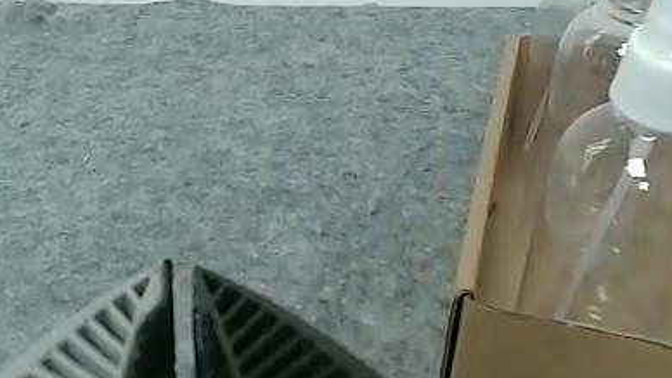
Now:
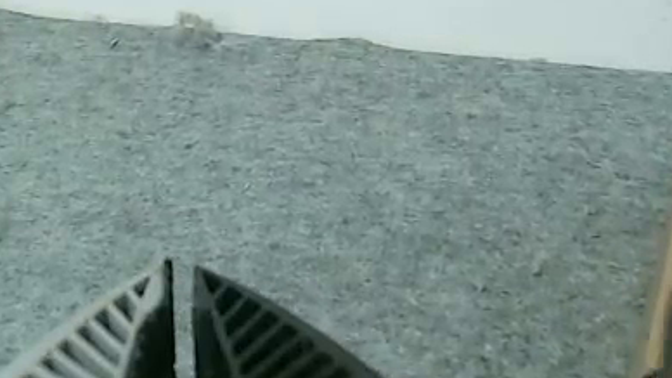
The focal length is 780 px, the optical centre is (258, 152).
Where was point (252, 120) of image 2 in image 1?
[90, 91]
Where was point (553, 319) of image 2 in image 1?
[388, 254]
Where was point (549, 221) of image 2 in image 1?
[384, 160]
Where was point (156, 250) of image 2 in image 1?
out of view
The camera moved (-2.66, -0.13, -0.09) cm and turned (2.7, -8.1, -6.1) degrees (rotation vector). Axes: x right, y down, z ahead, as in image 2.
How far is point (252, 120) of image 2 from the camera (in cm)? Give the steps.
In image 1: (90, 91)
Lens distortion: small
With the camera's turn undone = (90, 91) rotated by (-2.7, 8.1, 6.1) degrees = (208, 117)
Disparity in x = 208 - 252 = -44 px
Pixels from centre = 208 - 258 = -50 px
Depth = (focal length * move right - pixels from centre * move ahead) / disparity = (780 * (-2.66) - (-50) * (-0.09)) / (-44) = (-2074.8 - 4.5) / (-44) = -2079.3 / (-44) = 47.3 cm
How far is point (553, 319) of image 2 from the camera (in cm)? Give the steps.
In image 1: (388, 254)
Lens distortion: small
With the camera's turn undone = (388, 254) rotated by (-2.7, 8.1, 6.1) degrees = (492, 316)
Disparity in x = 492 - 553 = -61 px
Pixels from centre = 492 - 258 = 234 px
Depth = (focal length * move right - pixels from centre * move ahead) / disparity = (780 * (-2.66) - 234 * (-0.09)) / (-61) = (-2074.8 - (-21.06)) / (-61) = -2053.74 / (-61) = 33.7 cm
